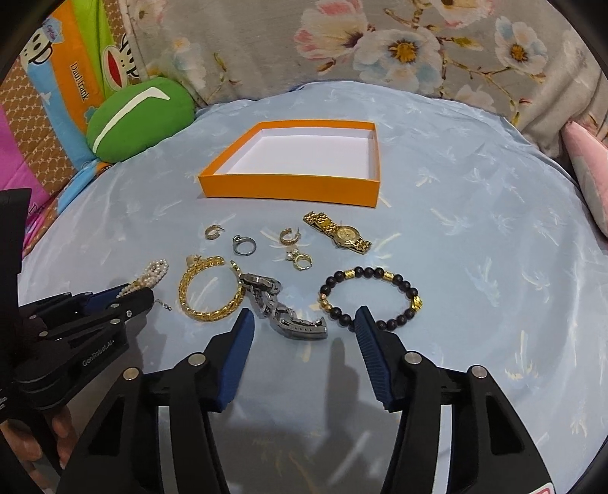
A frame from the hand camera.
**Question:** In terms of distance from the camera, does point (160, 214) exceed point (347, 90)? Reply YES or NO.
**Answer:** NO

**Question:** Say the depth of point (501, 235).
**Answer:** In this image, the depth of point (501, 235) is roughly 7.7 inches.

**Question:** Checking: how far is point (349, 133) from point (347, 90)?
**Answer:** The 3D distance between point (349, 133) and point (347, 90) comes to 8.0 inches.

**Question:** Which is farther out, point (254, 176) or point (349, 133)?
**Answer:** Between point (254, 176) and point (349, 133), the one lying at greater depth is point (349, 133).

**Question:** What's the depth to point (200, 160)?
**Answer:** Point (200, 160) appears at a camera distance of 14.3 inches.

